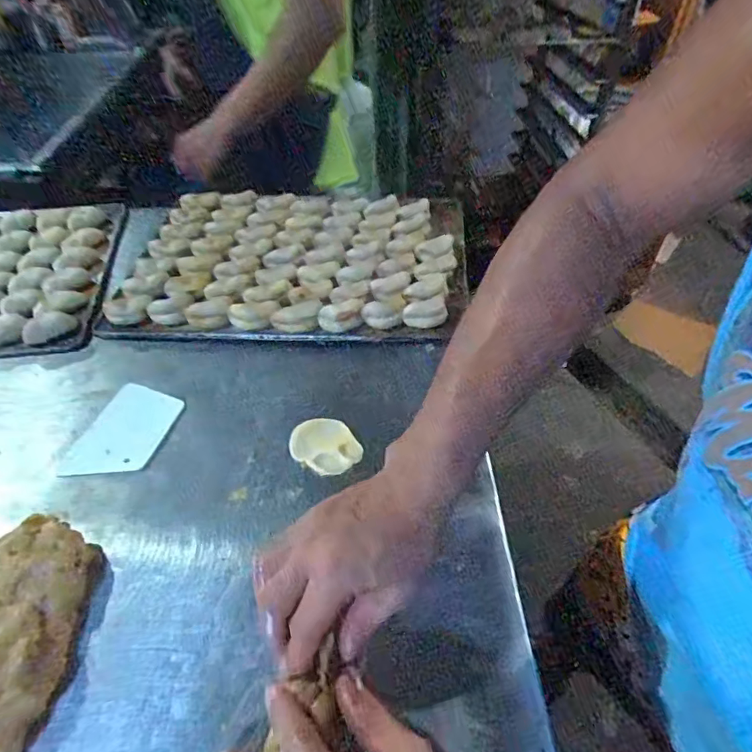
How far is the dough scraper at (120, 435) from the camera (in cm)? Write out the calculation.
Edge pixels: (146, 386), (66, 476)
True size ≈ 12.0 cm
Size in pixels = √((146 − 66)² + (476 − 386)²) = 120 px
Focal length ≈ 490 px
Distance = focal length × true size / size in pixels = 490 × 12.0 / 120 = 49.0 cm
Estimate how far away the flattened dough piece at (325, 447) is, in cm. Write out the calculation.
Edge pixels: (288, 448), (363, 448)
True size ≈ 7.1 cm
Size in pixels = 363 − 288 = 75 px
Distance = focal length × true size / size in pixels = 490 × 7.1 / 75 = 46.4 cm
